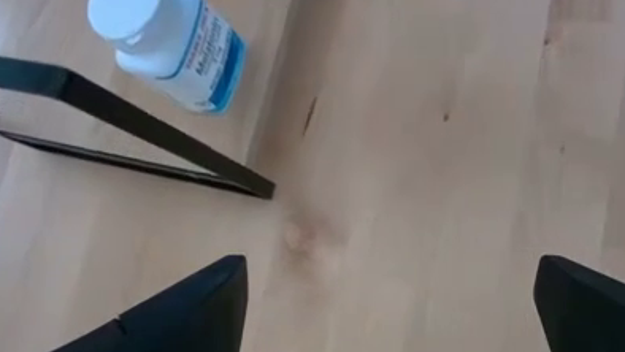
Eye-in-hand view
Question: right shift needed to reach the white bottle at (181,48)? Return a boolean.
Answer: false

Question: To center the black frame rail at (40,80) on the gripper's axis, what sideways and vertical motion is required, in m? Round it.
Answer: left by 0.11 metres and up by 0.03 metres

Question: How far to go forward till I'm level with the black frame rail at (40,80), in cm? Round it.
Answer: 7 centimetres

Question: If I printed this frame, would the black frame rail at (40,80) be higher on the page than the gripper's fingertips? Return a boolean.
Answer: true

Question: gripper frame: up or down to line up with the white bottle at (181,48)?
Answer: up

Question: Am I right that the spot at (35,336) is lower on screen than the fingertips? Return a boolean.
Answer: true

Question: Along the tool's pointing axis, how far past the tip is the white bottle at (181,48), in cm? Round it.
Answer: 16 centimetres

